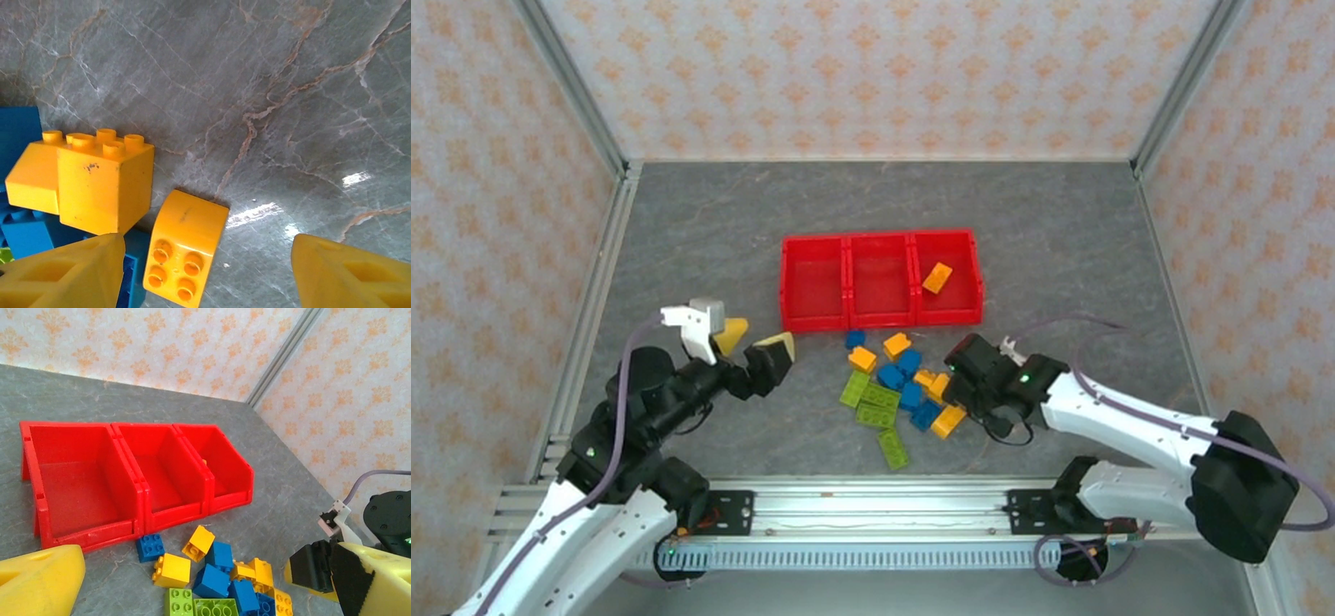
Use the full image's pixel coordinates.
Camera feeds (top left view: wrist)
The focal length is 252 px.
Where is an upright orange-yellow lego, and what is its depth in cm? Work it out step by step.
Pixel: (96, 186)
Endpoints: (58, 182), (151, 182)
Span in the image = 151 − 58 = 93 px
Actual span ≈ 4.3 cm
Depth = focal length × actual span / span in the image = 252 × 4.3 / 93 = 11.7 cm
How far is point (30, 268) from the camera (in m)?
0.066
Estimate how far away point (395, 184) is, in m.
0.104
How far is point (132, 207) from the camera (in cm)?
11.9
